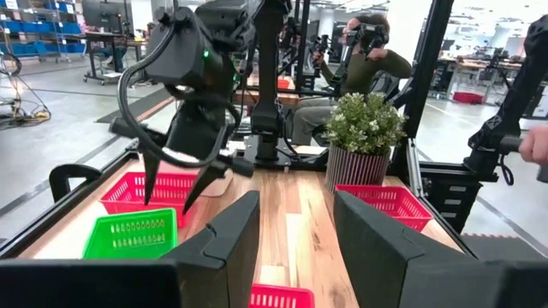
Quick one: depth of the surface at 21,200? Roughly 196 cm.
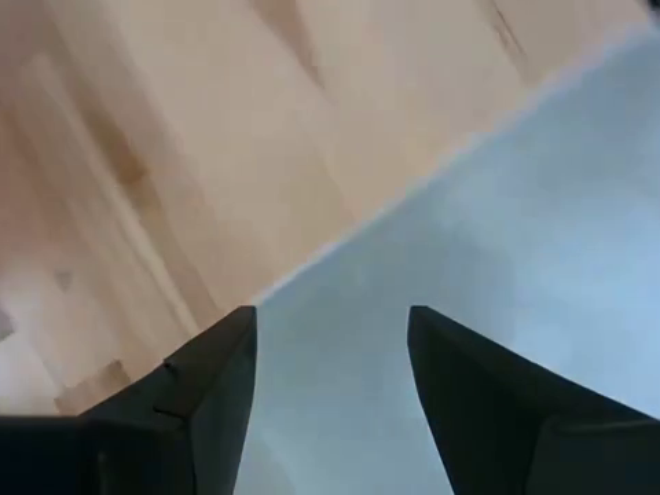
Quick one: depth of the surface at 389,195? Roughly 19 cm.
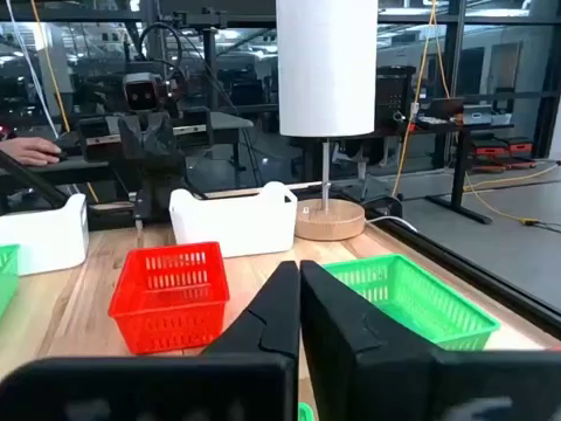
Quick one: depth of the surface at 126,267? Roughly 43 cm.
